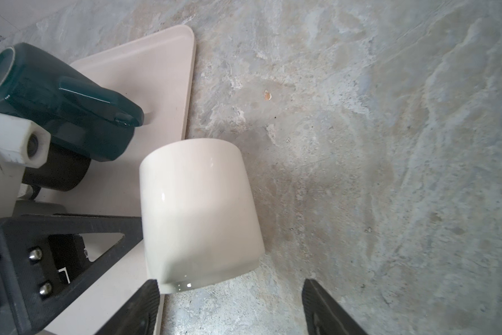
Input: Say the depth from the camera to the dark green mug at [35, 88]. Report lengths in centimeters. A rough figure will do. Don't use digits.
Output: eighteen centimetres
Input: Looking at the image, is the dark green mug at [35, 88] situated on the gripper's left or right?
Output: left
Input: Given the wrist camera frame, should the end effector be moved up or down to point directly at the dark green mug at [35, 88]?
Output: up
